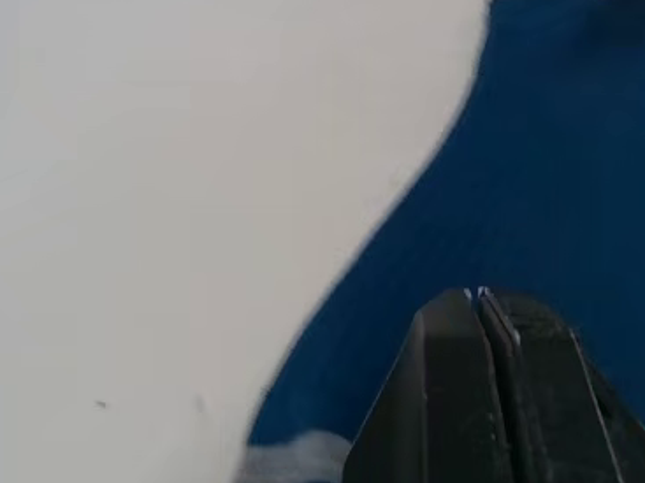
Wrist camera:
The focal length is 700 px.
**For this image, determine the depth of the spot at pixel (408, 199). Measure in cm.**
roughly 15.4 centimetres

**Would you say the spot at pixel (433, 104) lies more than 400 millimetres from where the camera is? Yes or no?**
no

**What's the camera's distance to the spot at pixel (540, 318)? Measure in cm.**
roughly 7.6 centimetres

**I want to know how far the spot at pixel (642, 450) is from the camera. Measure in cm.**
roughly 6.1 centimetres

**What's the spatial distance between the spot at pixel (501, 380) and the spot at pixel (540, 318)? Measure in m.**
roughly 0.011 metres

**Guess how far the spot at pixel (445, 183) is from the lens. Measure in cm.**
roughly 15.2 centimetres

